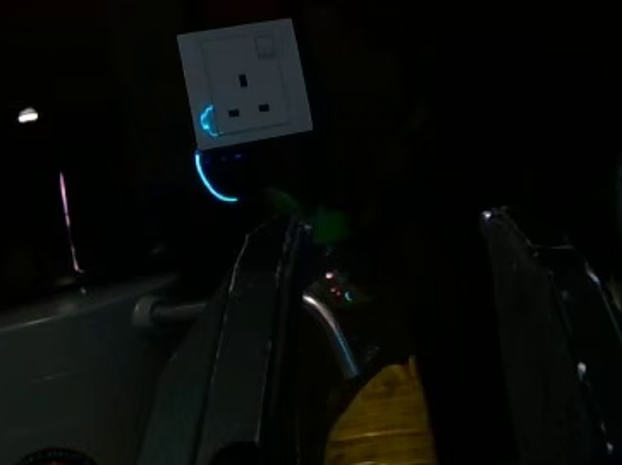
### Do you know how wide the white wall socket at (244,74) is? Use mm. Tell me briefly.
The real width of the white wall socket at (244,74) is roughly 84 mm.

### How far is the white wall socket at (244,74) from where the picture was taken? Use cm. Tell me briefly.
Along the camera's viewing axis, the white wall socket at (244,74) is 49.9 cm out.

